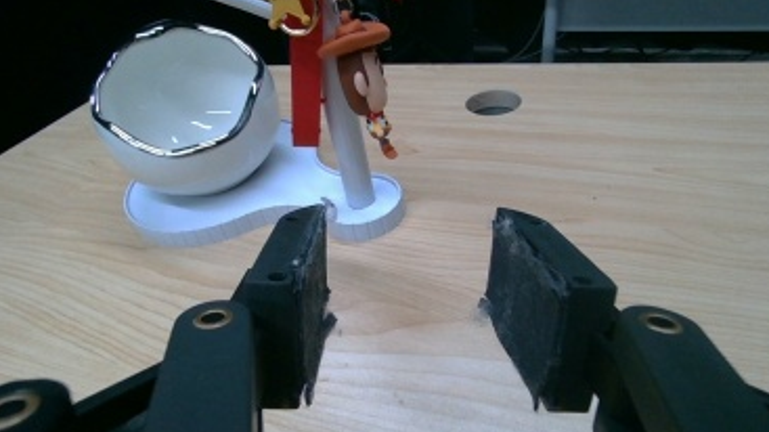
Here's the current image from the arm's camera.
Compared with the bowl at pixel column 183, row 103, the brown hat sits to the right in the photo.
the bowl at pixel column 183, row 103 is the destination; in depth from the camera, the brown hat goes farther
